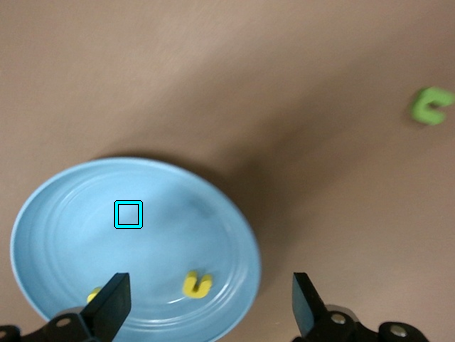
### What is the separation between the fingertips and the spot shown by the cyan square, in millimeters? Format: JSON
{"value_mm": 99}

